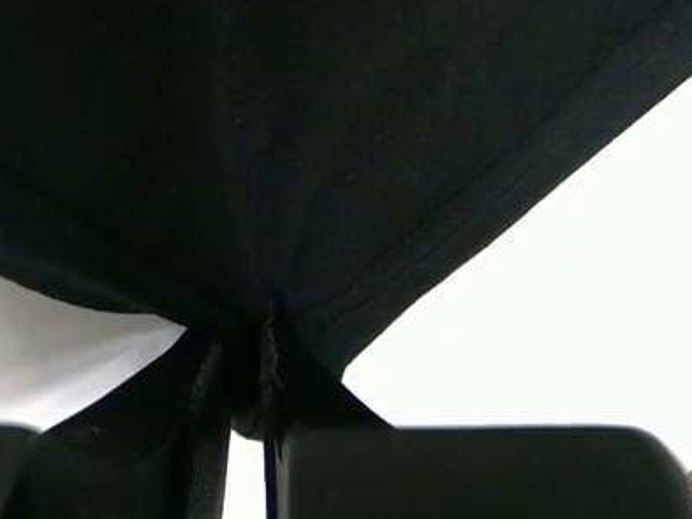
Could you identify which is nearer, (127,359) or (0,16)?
(0,16)

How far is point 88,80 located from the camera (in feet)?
0.352

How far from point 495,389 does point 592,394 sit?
73 mm

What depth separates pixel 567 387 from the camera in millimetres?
279

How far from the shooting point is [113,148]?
0.116m

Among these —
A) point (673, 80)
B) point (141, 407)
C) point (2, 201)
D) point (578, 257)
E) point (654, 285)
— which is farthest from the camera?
point (654, 285)

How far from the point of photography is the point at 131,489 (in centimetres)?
4.6

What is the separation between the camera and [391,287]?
0.576 ft

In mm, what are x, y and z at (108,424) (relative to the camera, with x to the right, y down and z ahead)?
(-26, 18, 76)

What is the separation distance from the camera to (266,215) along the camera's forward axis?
0.142m

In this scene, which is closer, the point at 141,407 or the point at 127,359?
the point at 141,407

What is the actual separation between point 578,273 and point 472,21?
110 mm

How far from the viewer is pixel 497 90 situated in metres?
0.161

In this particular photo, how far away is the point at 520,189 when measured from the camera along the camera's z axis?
18.4cm

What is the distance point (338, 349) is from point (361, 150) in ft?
0.176

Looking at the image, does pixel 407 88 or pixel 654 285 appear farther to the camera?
pixel 654 285

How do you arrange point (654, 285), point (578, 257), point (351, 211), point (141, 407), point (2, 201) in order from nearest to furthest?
1. point (141, 407)
2. point (2, 201)
3. point (351, 211)
4. point (578, 257)
5. point (654, 285)

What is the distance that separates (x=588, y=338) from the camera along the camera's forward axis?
0.264 metres

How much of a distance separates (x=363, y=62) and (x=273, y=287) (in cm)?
5.1

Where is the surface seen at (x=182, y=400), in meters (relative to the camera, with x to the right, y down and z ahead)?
(-0.020, 0.017, 0.085)

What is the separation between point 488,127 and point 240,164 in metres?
0.065

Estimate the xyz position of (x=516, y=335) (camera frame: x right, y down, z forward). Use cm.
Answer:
(5.4, 2.4, 23.1)

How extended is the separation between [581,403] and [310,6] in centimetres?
22.6
